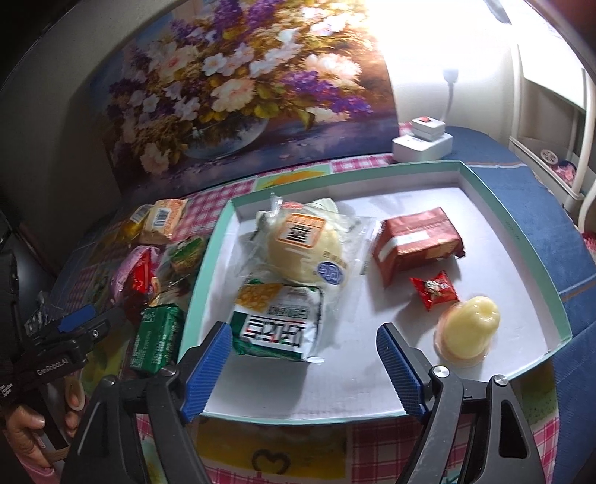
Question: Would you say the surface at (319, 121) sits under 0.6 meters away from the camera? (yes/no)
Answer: yes

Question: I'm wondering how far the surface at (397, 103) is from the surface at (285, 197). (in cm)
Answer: 33.5 centimeters

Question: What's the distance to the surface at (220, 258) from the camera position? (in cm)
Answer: 22.9 centimeters

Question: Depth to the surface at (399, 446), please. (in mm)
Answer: 99 millimeters

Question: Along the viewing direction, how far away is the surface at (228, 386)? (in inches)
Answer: 6.0 inches

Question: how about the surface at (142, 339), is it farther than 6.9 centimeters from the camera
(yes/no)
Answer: yes

